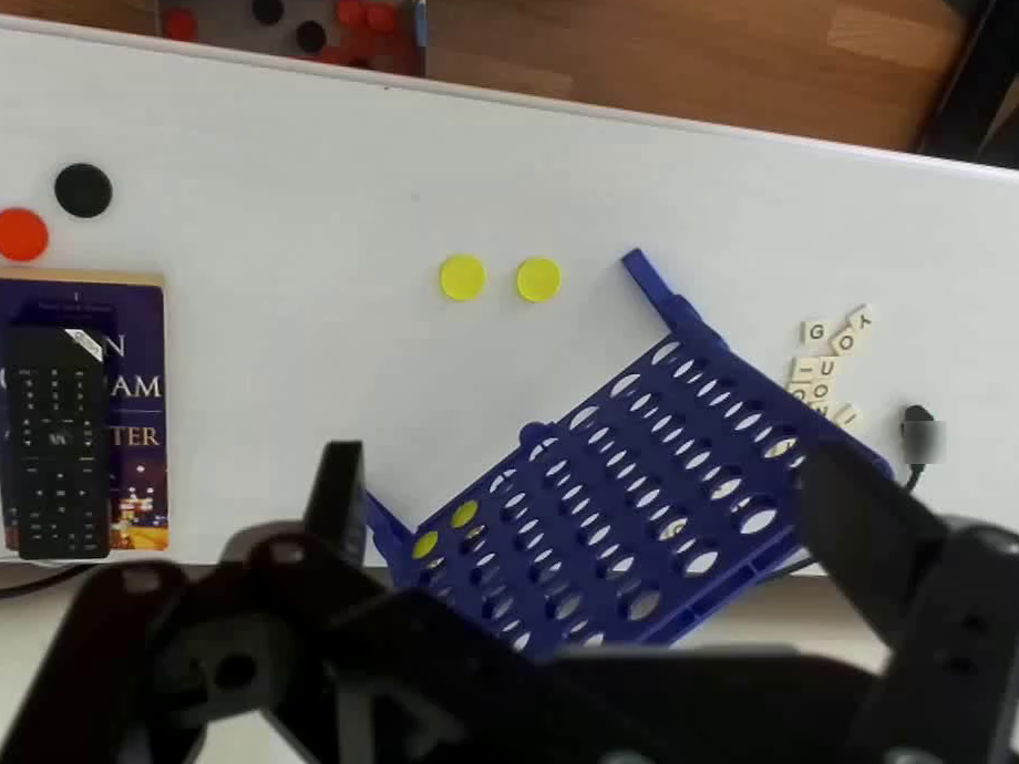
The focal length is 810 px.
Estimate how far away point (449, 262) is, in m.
0.557
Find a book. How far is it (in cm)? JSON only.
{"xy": [137, 465], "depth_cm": 56.9}
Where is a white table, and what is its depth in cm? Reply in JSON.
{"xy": [297, 299], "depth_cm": 55.0}
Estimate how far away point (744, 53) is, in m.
1.183
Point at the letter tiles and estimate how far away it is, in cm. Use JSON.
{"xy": [817, 331], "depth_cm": 61.7}
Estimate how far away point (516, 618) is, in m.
0.439
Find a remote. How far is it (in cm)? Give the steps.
Location: (57, 453)
Opposite edges: (7, 443), (107, 440)
Span in pixels = √((107 − 7)² + (443 − 440)²) = 100 px
True span ≈ 6.3 cm
Depth = focal length × true span / span in pixels = 810 × 6.3 / 100 = 51.0 cm
